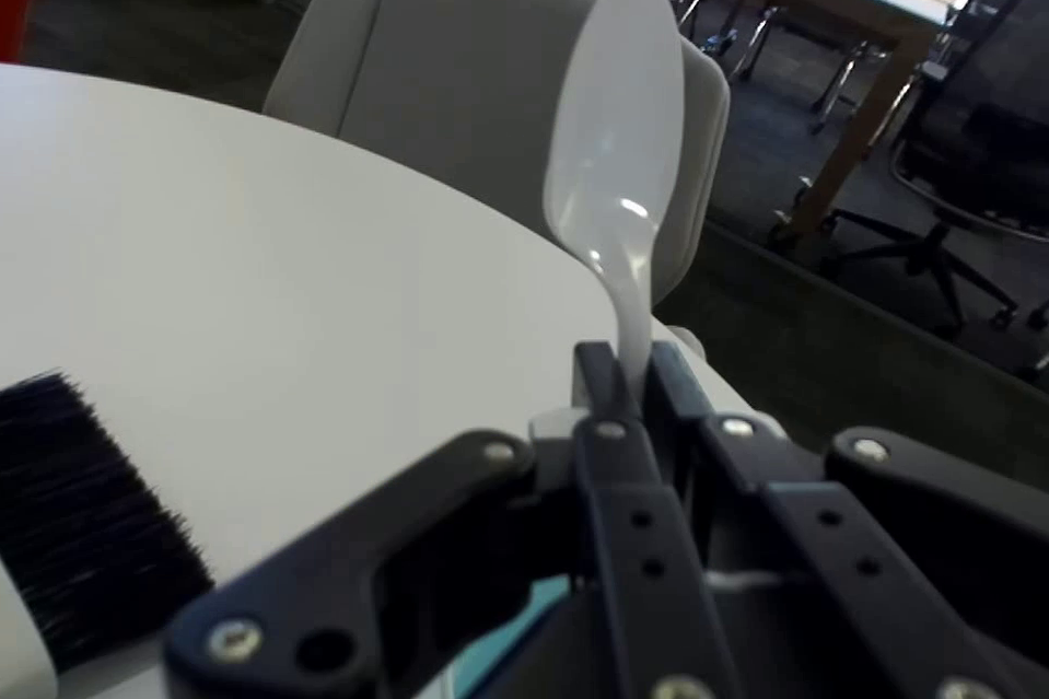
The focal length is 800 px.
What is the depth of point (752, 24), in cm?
482.2
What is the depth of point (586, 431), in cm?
12.8
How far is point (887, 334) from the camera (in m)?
2.595
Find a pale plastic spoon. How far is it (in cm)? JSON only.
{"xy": [615, 148], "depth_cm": 17.4}
